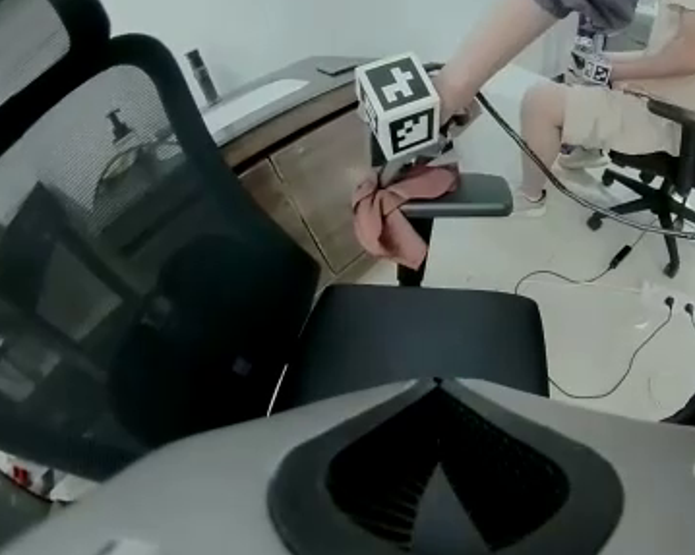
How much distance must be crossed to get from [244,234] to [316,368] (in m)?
0.260

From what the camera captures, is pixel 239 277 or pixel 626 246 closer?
pixel 239 277

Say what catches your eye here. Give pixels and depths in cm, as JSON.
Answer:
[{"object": "seat", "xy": [419, 341], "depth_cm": 49.5}]

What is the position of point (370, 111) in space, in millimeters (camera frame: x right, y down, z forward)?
(16, -167, 270)

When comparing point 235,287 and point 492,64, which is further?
point 235,287

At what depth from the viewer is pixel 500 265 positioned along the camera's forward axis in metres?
0.998

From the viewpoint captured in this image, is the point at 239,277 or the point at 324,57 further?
the point at 324,57

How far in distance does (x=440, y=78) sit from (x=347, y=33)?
37.69 inches

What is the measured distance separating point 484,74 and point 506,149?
115.5 centimetres

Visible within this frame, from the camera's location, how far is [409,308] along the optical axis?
535 millimetres

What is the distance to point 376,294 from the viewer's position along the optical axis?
0.578 m

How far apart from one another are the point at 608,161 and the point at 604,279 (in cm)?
69.1

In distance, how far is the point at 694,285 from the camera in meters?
0.608

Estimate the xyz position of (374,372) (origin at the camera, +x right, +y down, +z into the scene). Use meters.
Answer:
(0.041, 0.161, 0.496)

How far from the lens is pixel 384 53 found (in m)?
1.009

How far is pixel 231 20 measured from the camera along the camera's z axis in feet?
2.445

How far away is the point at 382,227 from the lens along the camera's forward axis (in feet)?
1.415

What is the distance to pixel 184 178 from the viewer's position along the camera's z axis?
15.24 inches
